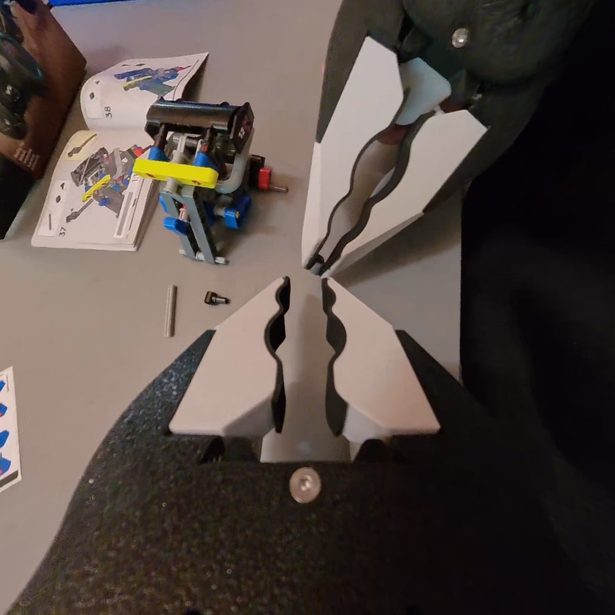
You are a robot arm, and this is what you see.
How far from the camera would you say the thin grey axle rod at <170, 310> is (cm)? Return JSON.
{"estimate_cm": 18.3}

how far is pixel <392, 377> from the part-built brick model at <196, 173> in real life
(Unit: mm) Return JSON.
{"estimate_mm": 148}

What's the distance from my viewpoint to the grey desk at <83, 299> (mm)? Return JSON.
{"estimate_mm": 200}

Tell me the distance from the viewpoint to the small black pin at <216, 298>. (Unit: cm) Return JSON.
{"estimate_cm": 18.0}

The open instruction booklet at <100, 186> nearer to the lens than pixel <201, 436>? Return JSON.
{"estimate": false}

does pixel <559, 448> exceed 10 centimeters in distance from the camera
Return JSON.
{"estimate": true}

